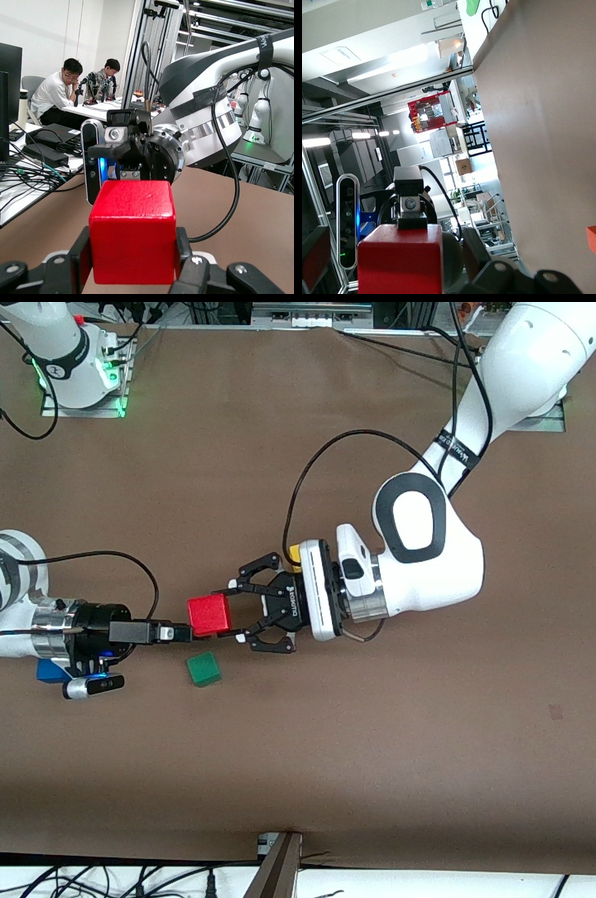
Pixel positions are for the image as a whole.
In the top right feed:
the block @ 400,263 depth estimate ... 5 inches
